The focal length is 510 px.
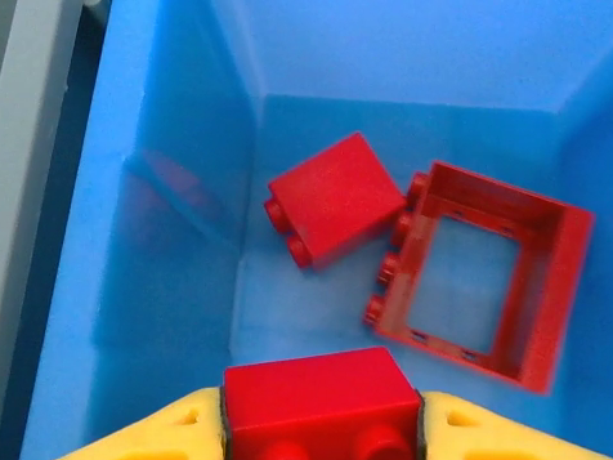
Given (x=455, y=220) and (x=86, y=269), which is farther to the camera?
(x=455, y=220)

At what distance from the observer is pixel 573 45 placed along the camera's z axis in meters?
0.169

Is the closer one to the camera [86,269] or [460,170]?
[86,269]

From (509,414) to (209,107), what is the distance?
0.495 feet

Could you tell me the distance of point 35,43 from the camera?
0.334 feet

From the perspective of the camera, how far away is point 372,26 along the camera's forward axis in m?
0.165

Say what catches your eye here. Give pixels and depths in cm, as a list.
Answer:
- loose red square brick [335, 196]: 17.4 cm
- small red studded brick [318, 418]: 7.6 cm

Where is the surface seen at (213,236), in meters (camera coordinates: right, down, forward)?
(-0.030, 0.002, 0.163)

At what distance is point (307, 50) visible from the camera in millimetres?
181

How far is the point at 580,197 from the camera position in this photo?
185 millimetres

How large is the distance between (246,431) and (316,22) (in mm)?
132

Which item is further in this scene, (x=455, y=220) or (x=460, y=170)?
(x=455, y=220)

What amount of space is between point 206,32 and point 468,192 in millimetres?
105

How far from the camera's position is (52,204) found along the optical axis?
106 millimetres

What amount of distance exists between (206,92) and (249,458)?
0.106 metres

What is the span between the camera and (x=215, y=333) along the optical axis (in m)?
0.173

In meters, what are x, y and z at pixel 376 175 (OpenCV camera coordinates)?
(0.024, -0.019, 0.175)

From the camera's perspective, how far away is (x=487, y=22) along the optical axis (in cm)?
16.1
